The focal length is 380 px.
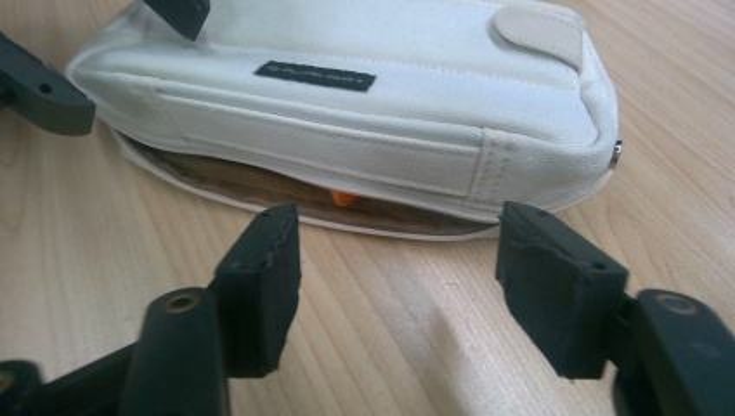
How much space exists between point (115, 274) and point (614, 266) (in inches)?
6.87

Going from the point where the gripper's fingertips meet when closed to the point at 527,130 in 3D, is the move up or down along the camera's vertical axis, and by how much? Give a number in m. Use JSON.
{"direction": "up", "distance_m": 0.031}

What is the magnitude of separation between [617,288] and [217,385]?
6.9 cm

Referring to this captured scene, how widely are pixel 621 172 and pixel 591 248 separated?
4.92 inches

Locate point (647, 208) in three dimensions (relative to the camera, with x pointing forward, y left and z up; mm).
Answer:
(165, -124, -1)

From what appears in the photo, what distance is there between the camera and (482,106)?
4.87 inches

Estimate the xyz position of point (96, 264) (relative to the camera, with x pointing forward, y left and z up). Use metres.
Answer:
(0.158, 0.114, -0.024)

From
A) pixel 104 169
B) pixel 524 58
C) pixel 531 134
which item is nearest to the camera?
pixel 531 134

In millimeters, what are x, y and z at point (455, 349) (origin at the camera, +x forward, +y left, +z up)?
(139, -33, -53)

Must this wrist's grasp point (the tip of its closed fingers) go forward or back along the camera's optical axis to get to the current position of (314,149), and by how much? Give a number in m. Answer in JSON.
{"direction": "forward", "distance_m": 0.021}

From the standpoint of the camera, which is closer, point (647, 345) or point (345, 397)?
point (647, 345)

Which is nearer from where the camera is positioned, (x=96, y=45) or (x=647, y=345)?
(x=647, y=345)

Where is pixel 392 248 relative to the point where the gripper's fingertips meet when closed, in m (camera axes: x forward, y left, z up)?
(0.047, -0.002, -0.011)

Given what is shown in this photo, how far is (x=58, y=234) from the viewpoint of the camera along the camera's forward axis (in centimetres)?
16.5

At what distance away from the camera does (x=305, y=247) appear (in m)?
0.160

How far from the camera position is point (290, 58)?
0.146 m

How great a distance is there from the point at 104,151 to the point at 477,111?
17.9 cm

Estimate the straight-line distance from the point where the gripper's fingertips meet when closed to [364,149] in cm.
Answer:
3.2

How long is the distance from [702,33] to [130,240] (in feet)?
1.065

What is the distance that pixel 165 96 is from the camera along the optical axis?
0.136m

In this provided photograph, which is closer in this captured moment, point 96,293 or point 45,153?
point 96,293

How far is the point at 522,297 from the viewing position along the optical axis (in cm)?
8.9

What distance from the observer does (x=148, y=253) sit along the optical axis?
0.525 feet

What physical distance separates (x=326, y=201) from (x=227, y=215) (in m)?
0.045

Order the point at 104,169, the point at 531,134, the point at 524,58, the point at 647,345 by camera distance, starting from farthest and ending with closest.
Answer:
the point at 104,169 → the point at 524,58 → the point at 531,134 → the point at 647,345

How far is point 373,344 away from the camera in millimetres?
141

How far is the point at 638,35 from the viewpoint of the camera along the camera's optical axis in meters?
0.218
